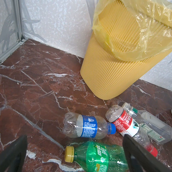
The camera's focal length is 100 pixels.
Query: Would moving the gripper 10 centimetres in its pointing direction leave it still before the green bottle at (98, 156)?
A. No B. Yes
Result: A. No
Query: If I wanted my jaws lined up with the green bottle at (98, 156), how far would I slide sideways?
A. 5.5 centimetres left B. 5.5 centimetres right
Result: B. 5.5 centimetres right
